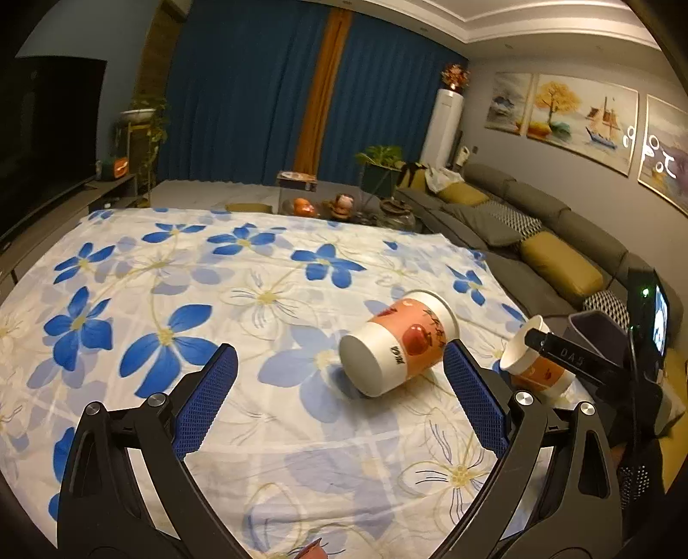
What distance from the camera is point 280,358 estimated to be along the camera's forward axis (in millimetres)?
207

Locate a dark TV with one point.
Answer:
[47,129]

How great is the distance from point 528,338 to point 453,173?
2634 millimetres

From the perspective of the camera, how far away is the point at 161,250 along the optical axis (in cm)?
29.2

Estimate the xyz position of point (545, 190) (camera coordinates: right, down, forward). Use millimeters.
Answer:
(1846, -749, 1730)

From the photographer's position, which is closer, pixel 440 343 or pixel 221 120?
pixel 440 343

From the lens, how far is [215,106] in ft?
7.436

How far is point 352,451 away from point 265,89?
125.59 inches

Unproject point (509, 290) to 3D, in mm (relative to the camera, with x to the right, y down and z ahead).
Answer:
(885, 84, 1169)

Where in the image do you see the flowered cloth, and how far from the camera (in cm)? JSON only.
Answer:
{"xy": [215, 275], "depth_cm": 27.9}

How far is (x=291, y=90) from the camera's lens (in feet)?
7.842

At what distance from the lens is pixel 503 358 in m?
0.245

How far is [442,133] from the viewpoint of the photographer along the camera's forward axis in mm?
2695

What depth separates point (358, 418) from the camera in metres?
0.174

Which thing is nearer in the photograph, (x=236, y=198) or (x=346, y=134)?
(x=236, y=198)

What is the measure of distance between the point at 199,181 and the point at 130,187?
1366 mm

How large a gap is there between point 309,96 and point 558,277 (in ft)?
9.680

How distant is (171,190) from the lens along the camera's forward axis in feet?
7.493

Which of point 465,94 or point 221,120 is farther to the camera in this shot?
point 465,94
